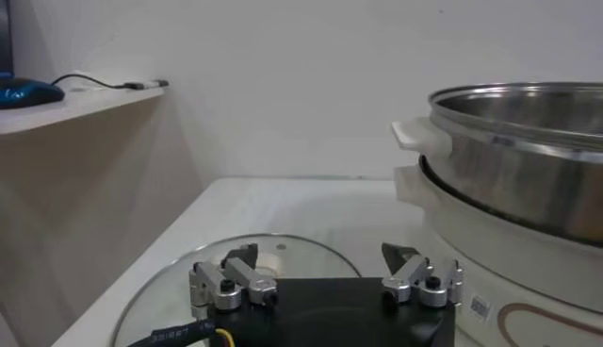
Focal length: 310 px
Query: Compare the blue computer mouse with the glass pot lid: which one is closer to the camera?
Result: the glass pot lid
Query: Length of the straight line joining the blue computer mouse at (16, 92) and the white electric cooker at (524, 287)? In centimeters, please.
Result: around 64.7 centimetres
